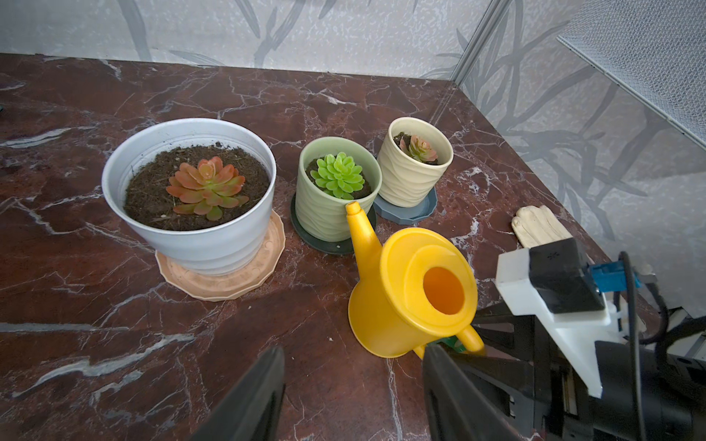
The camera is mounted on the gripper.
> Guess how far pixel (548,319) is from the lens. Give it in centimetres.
15.3 centimetres
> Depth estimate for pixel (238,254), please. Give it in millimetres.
241 millimetres
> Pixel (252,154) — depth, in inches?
10.4 inches
